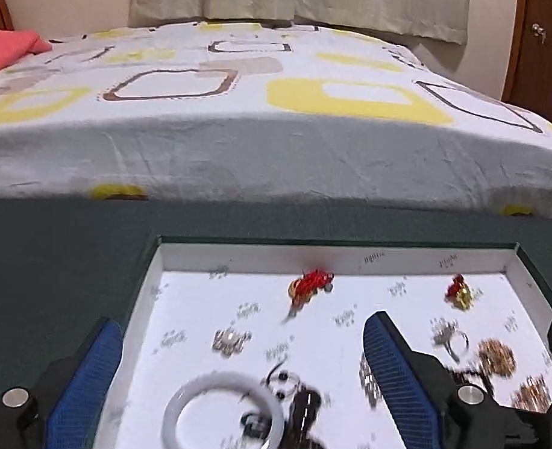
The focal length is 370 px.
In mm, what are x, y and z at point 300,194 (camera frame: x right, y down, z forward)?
(30, -37, 455)

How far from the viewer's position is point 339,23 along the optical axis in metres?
1.55

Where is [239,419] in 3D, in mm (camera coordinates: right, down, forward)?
(-20, 116, 198)

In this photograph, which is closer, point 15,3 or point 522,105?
point 15,3

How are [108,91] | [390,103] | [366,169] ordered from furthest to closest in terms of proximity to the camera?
[108,91], [390,103], [366,169]

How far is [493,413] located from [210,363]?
19.7 cm

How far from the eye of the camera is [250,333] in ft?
0.83

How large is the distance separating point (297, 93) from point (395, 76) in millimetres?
322

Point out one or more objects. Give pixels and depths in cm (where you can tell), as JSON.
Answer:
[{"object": "white bangle", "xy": [217, 430]}, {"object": "pearl brooch", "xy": [231, 339], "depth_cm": 24.6}, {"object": "bed", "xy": [208, 134], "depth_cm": 43.8}]

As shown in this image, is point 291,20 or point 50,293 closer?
point 50,293

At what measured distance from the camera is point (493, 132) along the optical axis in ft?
1.48

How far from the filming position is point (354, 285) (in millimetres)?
299

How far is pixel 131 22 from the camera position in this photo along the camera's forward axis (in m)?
1.56

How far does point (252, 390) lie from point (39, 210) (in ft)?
1.19

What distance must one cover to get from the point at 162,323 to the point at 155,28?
1.68 meters

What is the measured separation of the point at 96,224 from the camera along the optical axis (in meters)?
0.38

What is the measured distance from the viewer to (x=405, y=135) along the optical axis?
43.7 cm

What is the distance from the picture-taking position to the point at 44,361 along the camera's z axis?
0.713 feet
